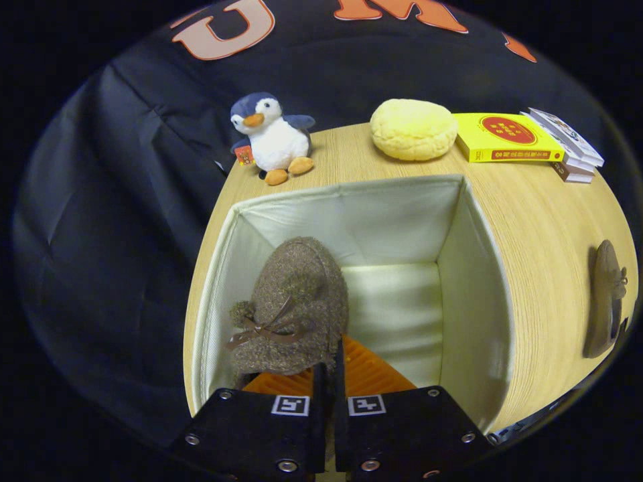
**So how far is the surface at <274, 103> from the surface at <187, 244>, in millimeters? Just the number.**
631

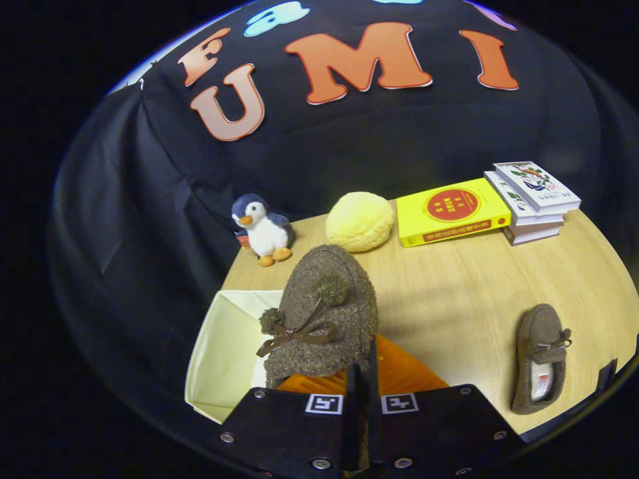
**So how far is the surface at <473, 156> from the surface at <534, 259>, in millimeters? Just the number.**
405

